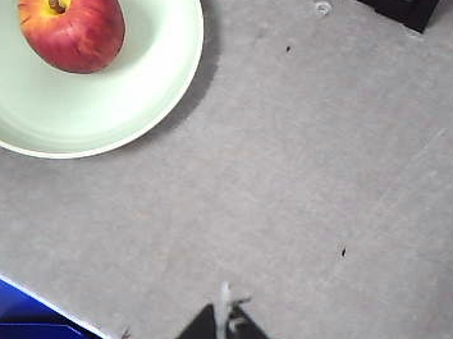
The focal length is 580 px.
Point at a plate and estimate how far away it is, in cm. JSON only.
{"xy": [32, 108], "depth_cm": 43.8}
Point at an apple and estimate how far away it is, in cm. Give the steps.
Position in the image: (69, 14)
Edge pixels: (24, 33), (117, 2)
Size in the image = sqrt((117 - 24)**2 + (33 - 2)**2) = 98 px
Real size ~ 6.7 cm
Distance from the camera = focal length * real size / size in the image = 580 * 6.7 / 98 = 39.7 cm
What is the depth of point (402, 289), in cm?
40.2
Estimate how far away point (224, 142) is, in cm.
43.4
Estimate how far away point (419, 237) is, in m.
0.411
